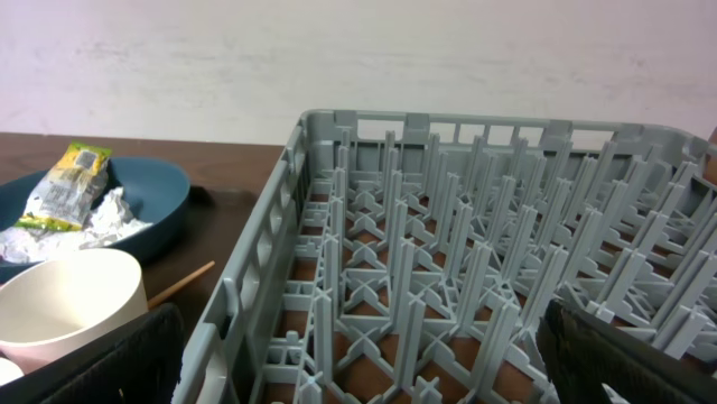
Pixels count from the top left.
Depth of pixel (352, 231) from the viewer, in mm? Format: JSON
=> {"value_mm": 392}
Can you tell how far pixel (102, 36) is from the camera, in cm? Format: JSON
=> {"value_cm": 53.5}
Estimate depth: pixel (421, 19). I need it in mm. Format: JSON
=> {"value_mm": 506}
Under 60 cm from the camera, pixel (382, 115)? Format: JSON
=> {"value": true}
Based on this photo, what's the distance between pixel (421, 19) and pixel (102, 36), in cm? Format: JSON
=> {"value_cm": 47.0}
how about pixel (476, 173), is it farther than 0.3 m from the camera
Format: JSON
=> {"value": true}
